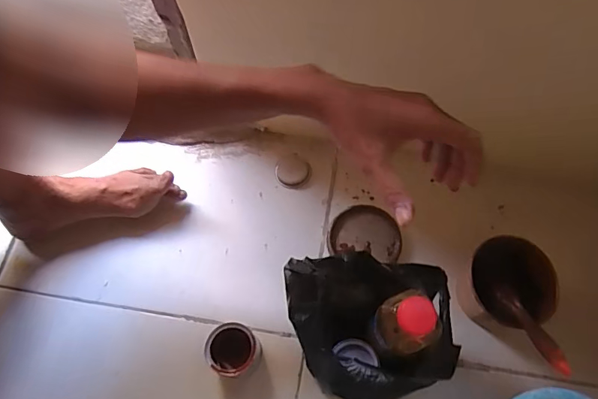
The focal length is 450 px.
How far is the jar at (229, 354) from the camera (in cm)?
51.4
